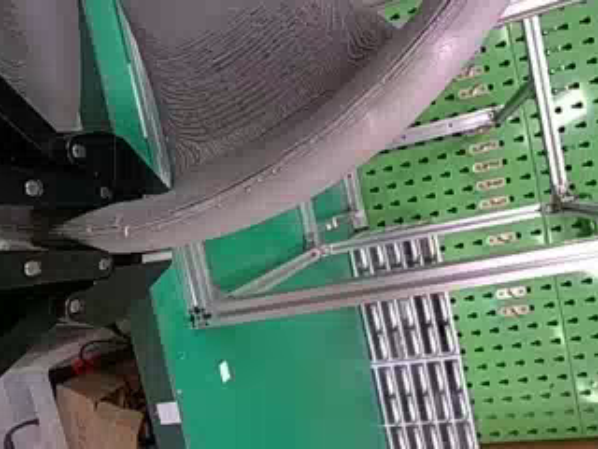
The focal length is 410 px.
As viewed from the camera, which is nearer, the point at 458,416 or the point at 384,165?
the point at 458,416

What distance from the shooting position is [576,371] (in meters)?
1.01

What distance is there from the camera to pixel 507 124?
39.88 inches

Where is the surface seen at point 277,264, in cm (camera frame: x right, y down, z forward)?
(-3.0, 5.9, 60.1)

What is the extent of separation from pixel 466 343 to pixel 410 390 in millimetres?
233

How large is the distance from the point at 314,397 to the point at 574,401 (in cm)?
84.3

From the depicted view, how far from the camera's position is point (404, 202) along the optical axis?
111.7cm

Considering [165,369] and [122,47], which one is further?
[122,47]

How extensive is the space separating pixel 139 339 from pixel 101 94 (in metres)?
0.21

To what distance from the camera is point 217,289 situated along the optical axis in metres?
0.40

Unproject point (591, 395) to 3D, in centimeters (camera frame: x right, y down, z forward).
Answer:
(78.4, 46.0, 100.3)

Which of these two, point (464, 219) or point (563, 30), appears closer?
point (464, 219)

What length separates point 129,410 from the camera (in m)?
0.78

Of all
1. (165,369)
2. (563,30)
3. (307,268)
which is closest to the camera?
(165,369)

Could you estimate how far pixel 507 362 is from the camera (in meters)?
1.07

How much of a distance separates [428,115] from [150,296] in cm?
94.3

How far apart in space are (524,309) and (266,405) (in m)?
0.85

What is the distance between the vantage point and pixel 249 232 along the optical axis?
53.1 centimetres

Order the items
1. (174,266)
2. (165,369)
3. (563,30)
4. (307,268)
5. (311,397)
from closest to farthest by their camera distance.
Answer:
(165,369)
(174,266)
(311,397)
(307,268)
(563,30)

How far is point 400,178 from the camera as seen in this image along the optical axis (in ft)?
3.65

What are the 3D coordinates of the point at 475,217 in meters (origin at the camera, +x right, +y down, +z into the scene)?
(0.291, -0.011, 0.641)

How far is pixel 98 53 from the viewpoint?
1.141 feet

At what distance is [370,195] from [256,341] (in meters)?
0.73
